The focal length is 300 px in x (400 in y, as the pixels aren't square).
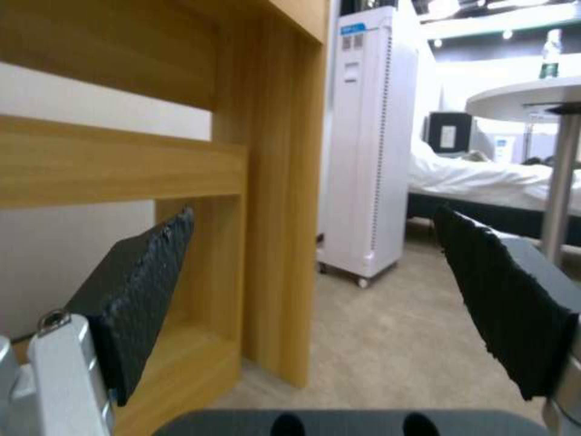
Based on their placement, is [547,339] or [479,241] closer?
[547,339]

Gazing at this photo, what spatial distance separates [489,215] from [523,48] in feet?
13.065

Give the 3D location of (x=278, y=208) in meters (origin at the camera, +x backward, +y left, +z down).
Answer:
(-0.780, 0.036, -0.017)

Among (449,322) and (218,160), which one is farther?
(449,322)

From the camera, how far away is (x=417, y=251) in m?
2.265

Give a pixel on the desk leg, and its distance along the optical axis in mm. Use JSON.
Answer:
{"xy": [284, 212], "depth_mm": 770}

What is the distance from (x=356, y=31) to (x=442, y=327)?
1069 millimetres

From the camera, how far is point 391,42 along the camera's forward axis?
1.325m

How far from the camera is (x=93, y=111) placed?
0.885 metres

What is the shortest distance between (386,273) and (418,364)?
807 mm

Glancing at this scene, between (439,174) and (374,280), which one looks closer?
(374,280)

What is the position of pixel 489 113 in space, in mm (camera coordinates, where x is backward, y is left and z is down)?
(-1381, -939, -367)

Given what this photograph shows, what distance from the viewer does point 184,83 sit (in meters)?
0.794

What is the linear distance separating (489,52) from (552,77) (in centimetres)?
477.7

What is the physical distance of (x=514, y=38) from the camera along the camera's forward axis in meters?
4.788

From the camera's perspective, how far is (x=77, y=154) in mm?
432

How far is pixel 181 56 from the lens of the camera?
0.773 metres

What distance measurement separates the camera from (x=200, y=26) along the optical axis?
803 mm
